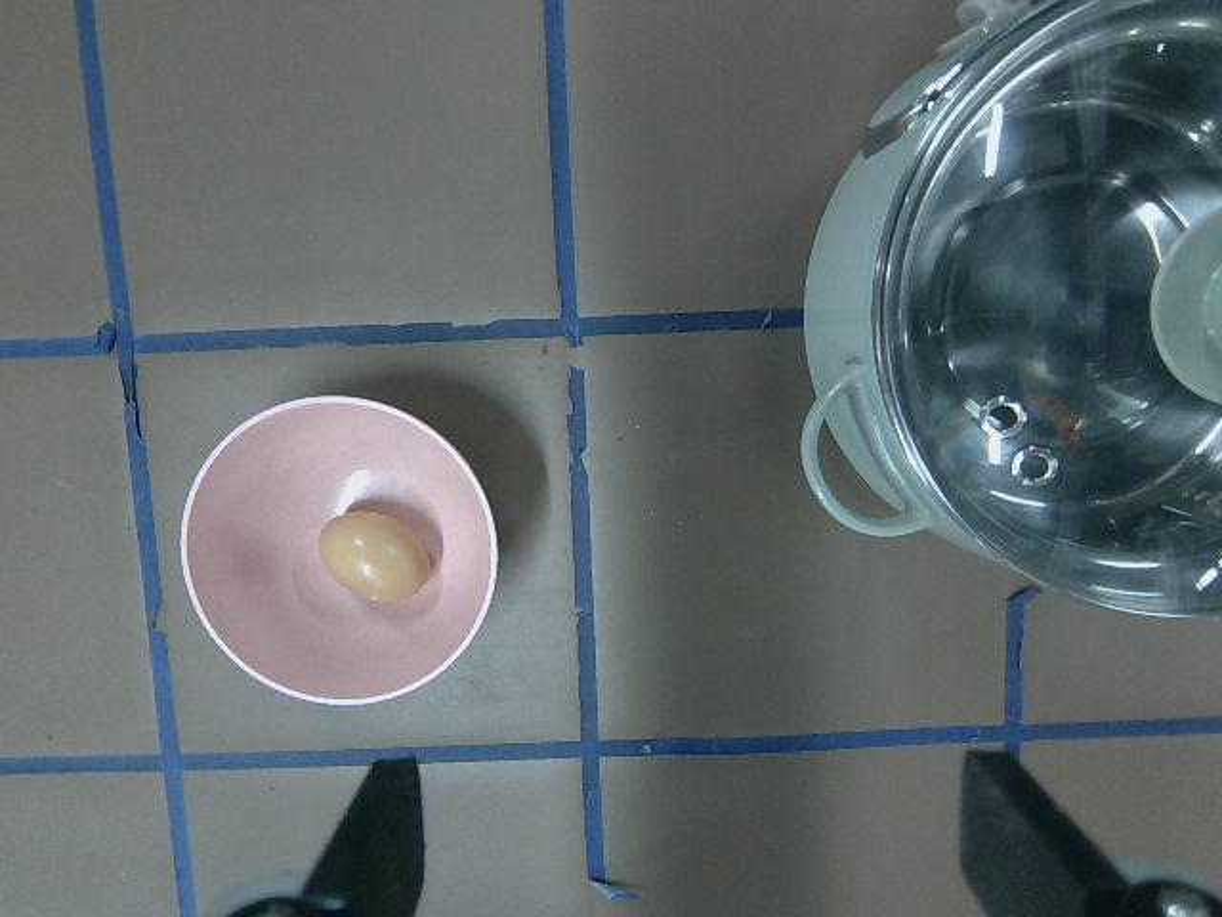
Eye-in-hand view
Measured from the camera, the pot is 362 millimeters away.
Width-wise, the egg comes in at 53 millimeters.
